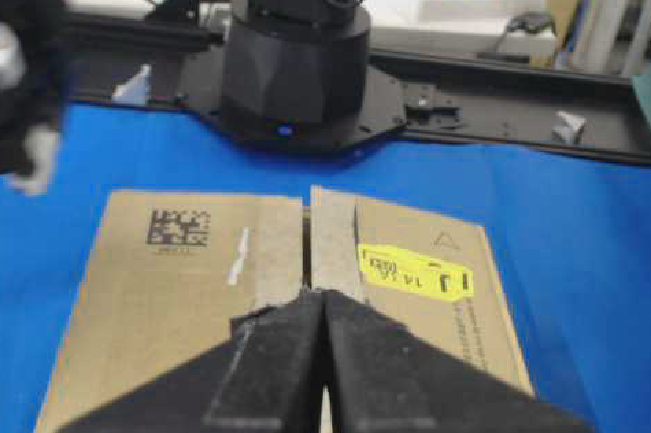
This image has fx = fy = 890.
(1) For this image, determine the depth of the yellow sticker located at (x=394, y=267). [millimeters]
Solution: Somewhere near 448 mm.
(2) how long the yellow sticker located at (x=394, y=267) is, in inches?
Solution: Approximately 2.4 in.
